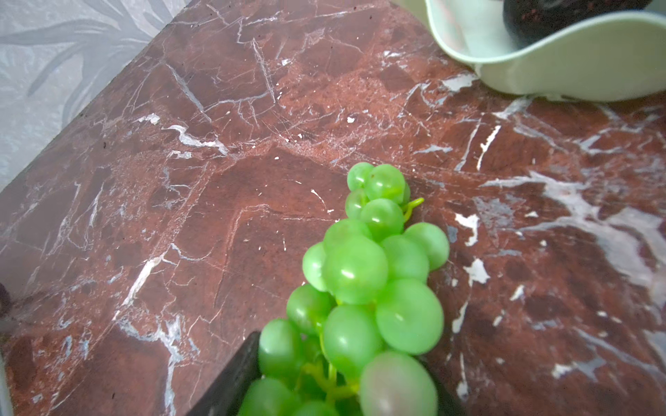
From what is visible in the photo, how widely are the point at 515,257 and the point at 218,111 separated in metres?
0.275

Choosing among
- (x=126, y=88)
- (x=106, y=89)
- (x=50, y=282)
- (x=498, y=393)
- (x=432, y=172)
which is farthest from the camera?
(x=106, y=89)

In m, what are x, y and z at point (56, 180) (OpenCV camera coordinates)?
(-0.356, -0.037, 0.310)

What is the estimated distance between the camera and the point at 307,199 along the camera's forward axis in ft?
0.533

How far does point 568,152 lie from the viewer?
0.397ft

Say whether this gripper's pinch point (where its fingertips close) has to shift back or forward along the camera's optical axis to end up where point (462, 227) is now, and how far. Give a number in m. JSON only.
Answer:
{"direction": "forward", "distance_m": 0.028}

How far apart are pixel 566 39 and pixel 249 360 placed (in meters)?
0.144

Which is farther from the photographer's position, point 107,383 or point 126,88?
point 126,88

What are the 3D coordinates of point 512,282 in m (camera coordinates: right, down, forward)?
(0.085, 0.031, 0.105)

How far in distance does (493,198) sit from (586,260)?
41mm

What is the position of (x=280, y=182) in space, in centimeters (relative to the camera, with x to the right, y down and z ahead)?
(-3.4, -1.9, 17.8)

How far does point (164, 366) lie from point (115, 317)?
6.6 centimetres

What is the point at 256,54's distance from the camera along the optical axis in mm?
279

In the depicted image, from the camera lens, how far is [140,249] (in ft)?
0.643

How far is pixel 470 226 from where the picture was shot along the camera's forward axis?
0.121 m

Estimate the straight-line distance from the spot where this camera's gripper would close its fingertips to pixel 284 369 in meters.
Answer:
0.021

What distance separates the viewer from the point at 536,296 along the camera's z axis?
101mm

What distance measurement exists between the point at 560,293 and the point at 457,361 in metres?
0.051

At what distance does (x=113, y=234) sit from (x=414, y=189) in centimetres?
26.2

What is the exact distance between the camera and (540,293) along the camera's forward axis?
10.1cm

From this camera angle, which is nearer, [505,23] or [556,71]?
[556,71]

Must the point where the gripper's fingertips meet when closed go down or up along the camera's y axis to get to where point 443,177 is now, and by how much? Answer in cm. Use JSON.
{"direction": "up", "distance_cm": 6.8}

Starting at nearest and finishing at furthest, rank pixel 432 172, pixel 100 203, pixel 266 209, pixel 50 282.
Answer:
1. pixel 432 172
2. pixel 266 209
3. pixel 50 282
4. pixel 100 203

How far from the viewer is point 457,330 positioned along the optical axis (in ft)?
0.342

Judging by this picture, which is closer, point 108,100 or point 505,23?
point 505,23

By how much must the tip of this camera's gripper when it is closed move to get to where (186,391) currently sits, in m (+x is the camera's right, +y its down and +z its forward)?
(-0.076, 0.045, 0.037)

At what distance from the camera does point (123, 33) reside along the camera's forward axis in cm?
45.5
